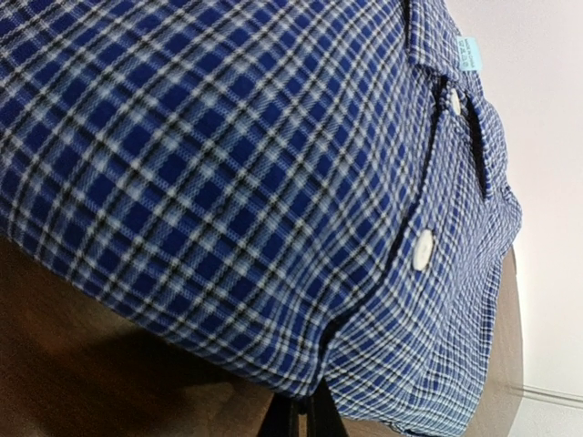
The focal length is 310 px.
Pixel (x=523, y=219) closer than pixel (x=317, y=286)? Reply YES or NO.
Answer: NO.
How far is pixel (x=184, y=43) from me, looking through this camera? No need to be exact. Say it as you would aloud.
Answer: Forty-six millimetres.
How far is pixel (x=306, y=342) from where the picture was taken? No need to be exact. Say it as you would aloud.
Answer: Sixty-seven millimetres.
